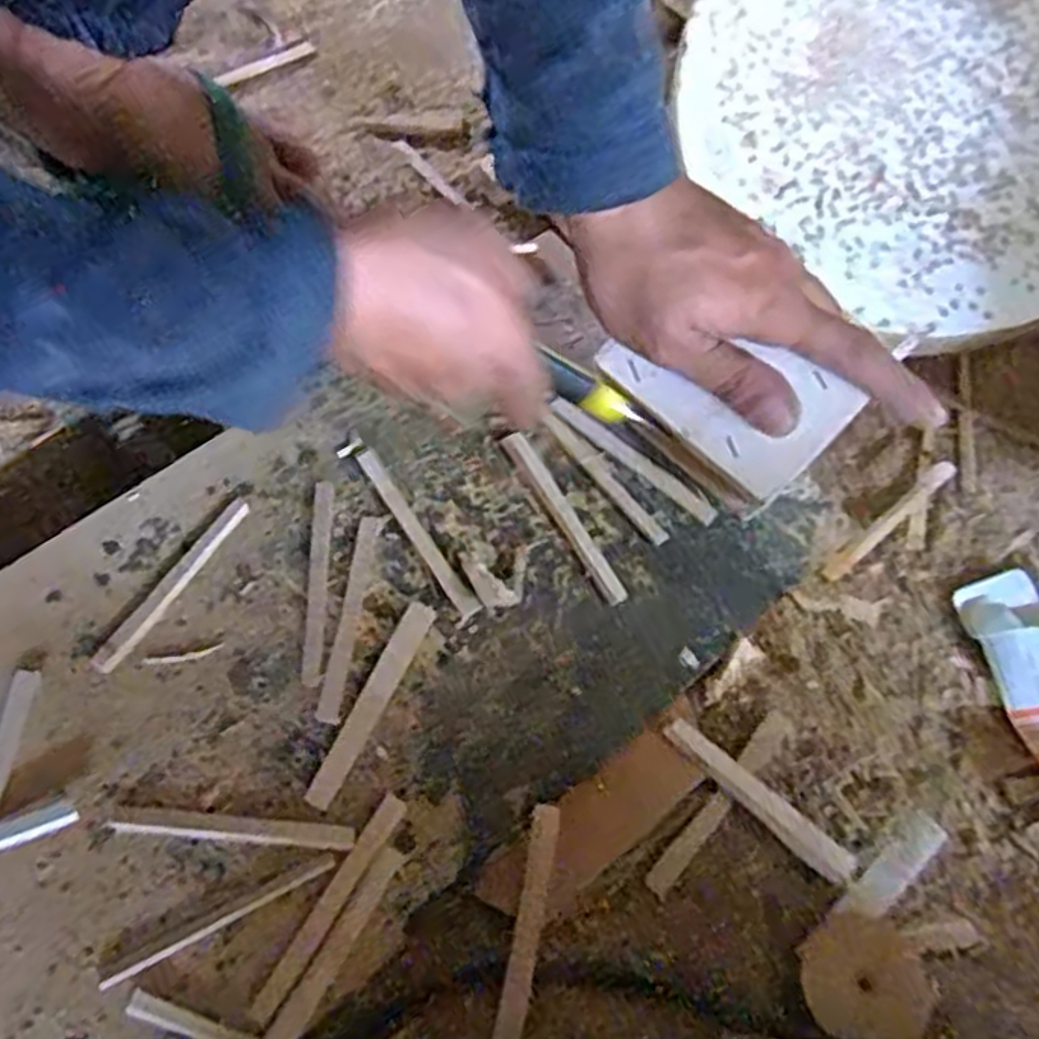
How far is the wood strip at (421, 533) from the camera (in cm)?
41.1
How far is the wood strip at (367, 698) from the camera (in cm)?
38.2
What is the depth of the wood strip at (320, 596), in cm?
39.8
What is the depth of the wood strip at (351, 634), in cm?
39.5
